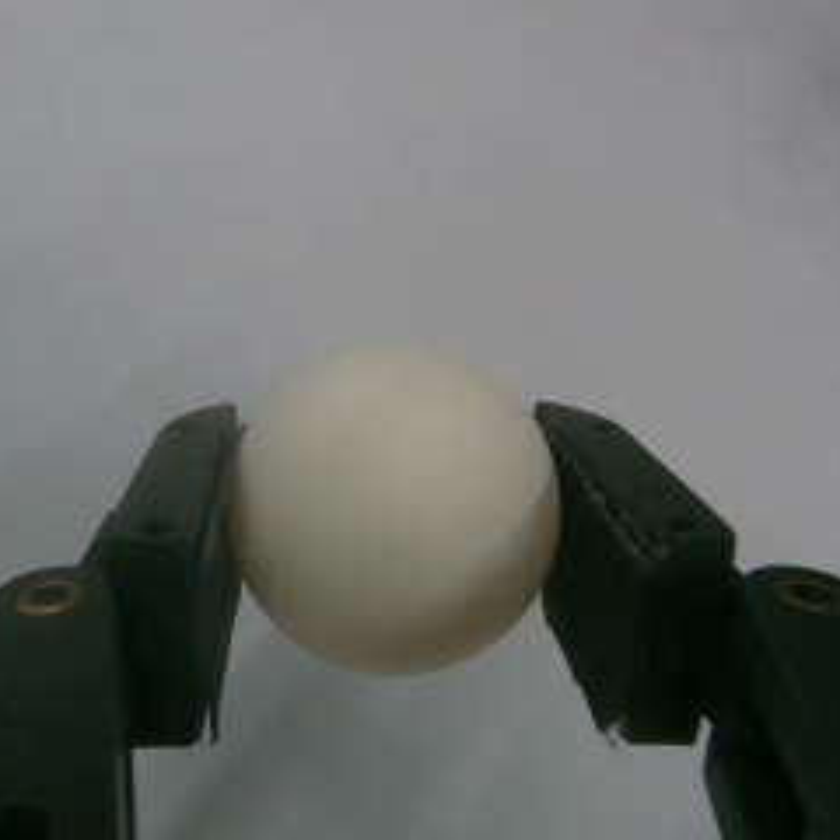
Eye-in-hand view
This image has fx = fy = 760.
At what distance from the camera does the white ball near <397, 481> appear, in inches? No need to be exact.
3

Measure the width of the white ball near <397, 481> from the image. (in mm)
33

